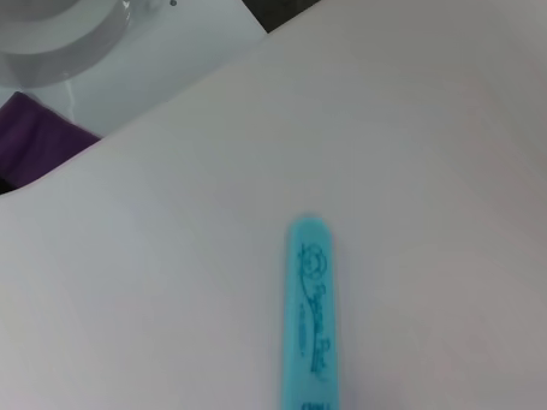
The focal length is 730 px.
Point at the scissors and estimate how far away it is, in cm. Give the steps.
Location: (310, 314)
Edge pixels: (284, 313), (334, 313)
Span in the image = 334 - 284 = 50 px
Actual span ≈ 1.6 cm
Depth = focal length · actual span / span in the image = 730 · 1.6 / 50 = 23.4 cm
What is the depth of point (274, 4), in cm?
115.0
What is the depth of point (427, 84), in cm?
26.9
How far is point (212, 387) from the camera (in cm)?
23.3
